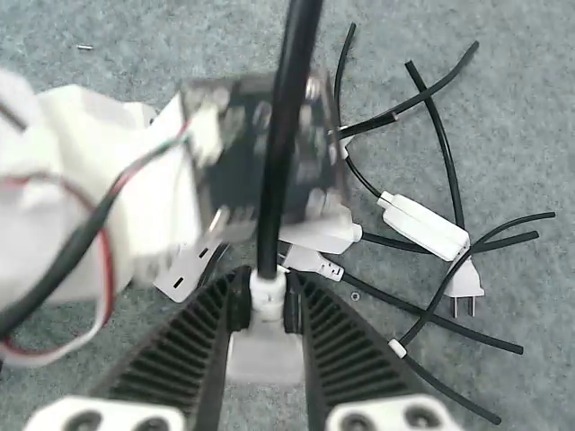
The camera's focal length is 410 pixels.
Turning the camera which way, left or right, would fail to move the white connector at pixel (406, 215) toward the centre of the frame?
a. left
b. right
a
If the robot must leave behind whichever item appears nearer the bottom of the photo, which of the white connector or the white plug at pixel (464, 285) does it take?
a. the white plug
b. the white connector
b
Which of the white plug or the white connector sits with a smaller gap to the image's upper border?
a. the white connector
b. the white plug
a
